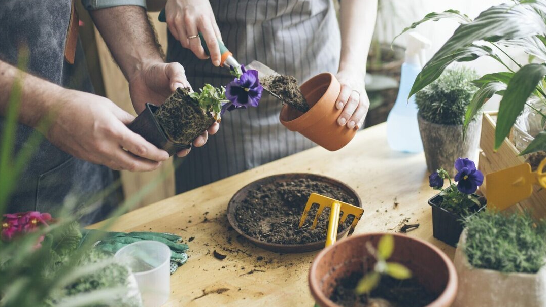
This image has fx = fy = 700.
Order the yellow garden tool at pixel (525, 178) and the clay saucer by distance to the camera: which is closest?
the yellow garden tool
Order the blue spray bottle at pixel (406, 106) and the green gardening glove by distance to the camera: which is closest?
the green gardening glove
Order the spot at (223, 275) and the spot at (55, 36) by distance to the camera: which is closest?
the spot at (223, 275)
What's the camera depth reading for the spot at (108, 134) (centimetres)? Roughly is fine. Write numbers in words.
one hundred sixteen centimetres
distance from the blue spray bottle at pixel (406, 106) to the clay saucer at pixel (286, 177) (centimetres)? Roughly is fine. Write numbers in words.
thirty-three centimetres
